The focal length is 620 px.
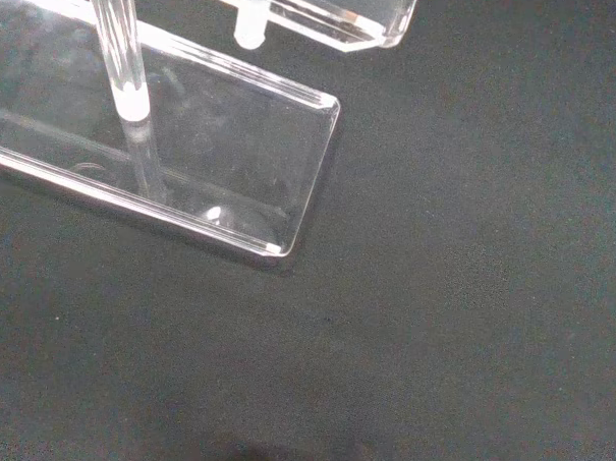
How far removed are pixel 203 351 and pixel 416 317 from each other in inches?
4.25

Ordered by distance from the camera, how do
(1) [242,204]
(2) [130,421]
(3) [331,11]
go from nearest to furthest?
1. (3) [331,11]
2. (2) [130,421]
3. (1) [242,204]

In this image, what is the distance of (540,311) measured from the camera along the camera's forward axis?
0.329 m

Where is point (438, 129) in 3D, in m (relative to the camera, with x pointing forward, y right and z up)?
(0.351, 0.074, 0.057)

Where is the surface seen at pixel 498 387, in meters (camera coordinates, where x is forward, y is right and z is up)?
(0.313, 0.096, -0.079)

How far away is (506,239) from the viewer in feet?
1.109

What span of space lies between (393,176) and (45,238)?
0.178 metres

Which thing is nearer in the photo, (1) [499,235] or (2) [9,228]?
(2) [9,228]

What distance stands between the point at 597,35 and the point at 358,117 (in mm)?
170

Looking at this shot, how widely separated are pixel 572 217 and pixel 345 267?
135mm

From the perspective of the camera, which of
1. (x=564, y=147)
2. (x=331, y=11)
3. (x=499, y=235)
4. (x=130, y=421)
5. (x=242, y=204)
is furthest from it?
(x=564, y=147)

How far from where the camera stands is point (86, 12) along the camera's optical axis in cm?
33.3

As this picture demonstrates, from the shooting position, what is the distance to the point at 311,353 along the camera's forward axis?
302mm

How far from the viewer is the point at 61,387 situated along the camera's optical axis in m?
0.279

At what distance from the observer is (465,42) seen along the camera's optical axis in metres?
0.371

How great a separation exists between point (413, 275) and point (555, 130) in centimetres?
12.8

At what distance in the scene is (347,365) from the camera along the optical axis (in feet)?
0.995

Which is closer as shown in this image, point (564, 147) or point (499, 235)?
point (499, 235)

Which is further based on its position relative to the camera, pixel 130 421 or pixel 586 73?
pixel 586 73

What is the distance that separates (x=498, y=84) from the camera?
0.366m

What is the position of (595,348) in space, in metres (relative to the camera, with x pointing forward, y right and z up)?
(0.328, 0.151, -0.062)

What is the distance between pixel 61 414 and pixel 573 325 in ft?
0.839

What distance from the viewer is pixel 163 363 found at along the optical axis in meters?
0.289
